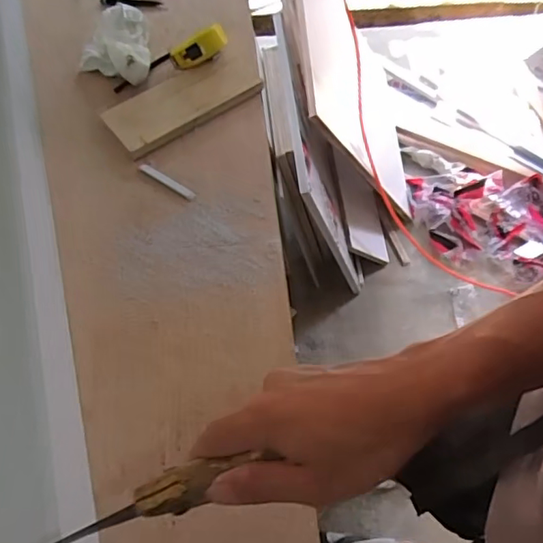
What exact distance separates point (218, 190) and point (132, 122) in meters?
0.154

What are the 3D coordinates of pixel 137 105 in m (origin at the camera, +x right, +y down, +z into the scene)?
(-0.173, -0.214, 0.698)

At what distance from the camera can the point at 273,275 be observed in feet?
1.899

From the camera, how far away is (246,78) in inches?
28.64

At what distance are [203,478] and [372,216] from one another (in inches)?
53.11

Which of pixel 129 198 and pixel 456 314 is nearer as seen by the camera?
pixel 129 198

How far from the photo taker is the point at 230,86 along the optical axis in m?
0.721

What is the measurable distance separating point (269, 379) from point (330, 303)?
126.0 cm

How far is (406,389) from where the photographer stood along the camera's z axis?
0.279 metres

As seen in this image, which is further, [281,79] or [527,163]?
[527,163]

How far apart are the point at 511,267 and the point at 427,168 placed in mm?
436

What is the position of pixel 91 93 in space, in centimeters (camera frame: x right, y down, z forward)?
(-24.1, -23.9, 72.4)

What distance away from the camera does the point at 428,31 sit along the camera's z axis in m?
2.204

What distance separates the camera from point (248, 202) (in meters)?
0.635

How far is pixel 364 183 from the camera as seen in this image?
156.4 cm

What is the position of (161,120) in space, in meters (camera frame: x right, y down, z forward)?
(-0.141, -0.193, 0.691)

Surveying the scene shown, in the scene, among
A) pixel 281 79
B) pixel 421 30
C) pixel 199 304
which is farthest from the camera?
pixel 421 30

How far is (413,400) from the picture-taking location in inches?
10.81

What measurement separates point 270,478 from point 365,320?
4.268 ft

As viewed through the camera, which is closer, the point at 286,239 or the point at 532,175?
the point at 286,239

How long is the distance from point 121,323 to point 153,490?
0.261 m

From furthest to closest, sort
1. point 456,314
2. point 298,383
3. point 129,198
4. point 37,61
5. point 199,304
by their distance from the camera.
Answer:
1. point 456,314
2. point 37,61
3. point 129,198
4. point 199,304
5. point 298,383

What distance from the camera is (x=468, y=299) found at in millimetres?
1560
